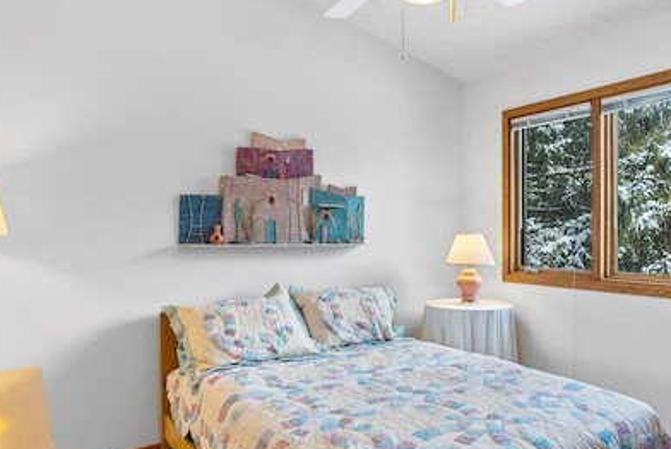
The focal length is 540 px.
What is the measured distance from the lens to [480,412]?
6.58 feet

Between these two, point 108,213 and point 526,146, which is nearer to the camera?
point 108,213

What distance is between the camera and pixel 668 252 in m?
3.02

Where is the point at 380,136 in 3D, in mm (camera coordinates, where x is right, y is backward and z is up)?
(355, -4026, 653)

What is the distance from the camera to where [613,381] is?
3.15 m

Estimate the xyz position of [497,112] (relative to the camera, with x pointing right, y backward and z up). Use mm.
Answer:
(1275, -4110, 873)

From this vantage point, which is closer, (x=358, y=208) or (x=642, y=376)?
(x=642, y=376)

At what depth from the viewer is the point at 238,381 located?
8.30 ft

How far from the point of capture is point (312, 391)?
238 centimetres

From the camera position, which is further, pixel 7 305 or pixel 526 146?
pixel 526 146

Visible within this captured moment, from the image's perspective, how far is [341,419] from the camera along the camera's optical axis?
6.62 ft

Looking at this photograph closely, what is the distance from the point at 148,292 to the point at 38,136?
99 cm

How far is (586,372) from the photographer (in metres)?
3.32

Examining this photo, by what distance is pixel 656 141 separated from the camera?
3114 millimetres

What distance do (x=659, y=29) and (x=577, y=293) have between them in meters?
1.69

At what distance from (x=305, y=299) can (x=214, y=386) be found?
0.98 meters

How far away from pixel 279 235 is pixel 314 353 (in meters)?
0.86

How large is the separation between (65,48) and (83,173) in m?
0.67

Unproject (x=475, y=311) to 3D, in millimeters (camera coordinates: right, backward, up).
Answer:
(970, -3580, -599)

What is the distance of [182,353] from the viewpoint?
10.1 ft

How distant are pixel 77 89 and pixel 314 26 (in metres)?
1.55
